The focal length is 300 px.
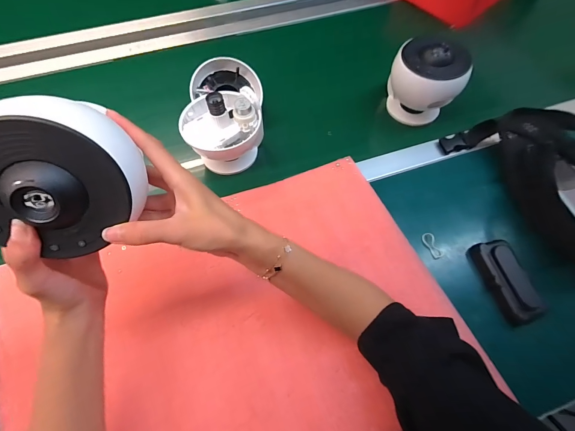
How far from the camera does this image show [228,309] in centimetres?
37.2

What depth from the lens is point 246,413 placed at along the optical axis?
1.068 ft

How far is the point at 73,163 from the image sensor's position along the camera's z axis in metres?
0.20

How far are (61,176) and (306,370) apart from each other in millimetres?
306

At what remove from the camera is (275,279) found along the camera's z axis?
0.946 feet

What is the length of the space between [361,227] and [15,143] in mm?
367

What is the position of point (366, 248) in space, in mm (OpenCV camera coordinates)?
(109, 46, 412)

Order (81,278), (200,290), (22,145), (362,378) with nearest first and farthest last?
(22,145) < (81,278) < (362,378) < (200,290)

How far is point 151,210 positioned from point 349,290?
20.8 centimetres

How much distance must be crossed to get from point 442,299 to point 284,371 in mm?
216

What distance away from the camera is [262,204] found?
45.8 cm

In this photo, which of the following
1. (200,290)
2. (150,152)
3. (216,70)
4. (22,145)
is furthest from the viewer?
(216,70)

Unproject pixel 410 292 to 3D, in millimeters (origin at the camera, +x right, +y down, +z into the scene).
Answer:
(158, 99, 382)

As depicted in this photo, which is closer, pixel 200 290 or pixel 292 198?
pixel 200 290

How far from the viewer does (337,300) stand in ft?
0.97

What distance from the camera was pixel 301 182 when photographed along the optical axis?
1.536ft

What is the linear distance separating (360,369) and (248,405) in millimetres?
133

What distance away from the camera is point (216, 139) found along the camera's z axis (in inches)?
16.81

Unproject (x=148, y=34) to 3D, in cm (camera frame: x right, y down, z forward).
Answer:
(-30.8, -40.2, 66.1)

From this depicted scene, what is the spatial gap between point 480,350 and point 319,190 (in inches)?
11.25

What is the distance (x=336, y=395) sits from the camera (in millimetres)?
333

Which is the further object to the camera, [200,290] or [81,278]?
[200,290]

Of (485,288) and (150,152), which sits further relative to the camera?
(485,288)
